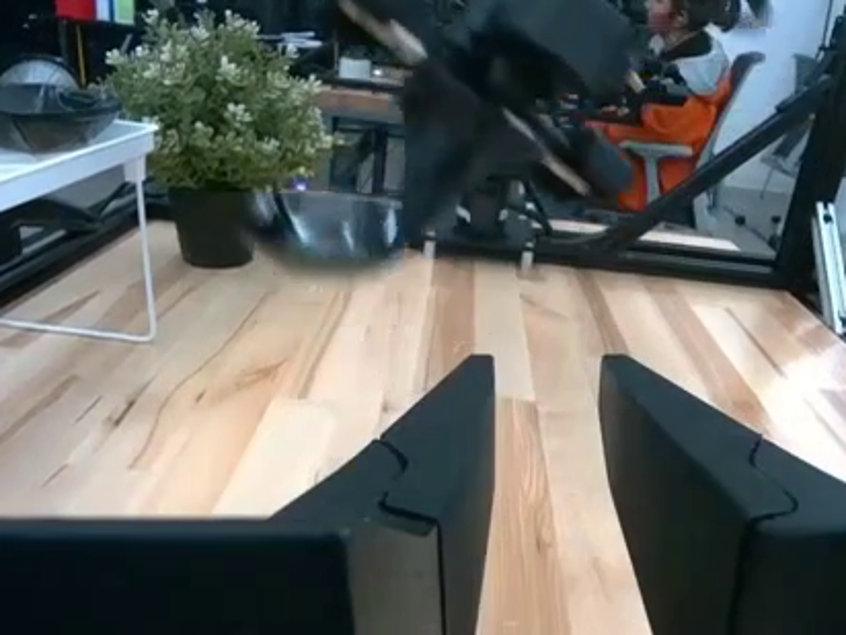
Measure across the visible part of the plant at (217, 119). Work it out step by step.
Actual size ≈ 13.9 cm
Edge pixels: (216, 187), (220, 23)
Apparent size = √((220 − 216)² + (187 − 23)²) = 164 px
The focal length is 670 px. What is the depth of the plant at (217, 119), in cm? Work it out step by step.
Depth = focal length × actual size / apparent size = 670 × 13.9 / 164 = 56.8 cm
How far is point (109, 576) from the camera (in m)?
0.036
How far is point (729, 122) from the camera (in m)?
2.266
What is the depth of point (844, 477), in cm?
42.9
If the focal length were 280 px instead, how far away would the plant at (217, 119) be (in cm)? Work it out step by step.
Depth = focal length × actual size / apparent size = 280 × 13.9 / 164 = 23.7 cm
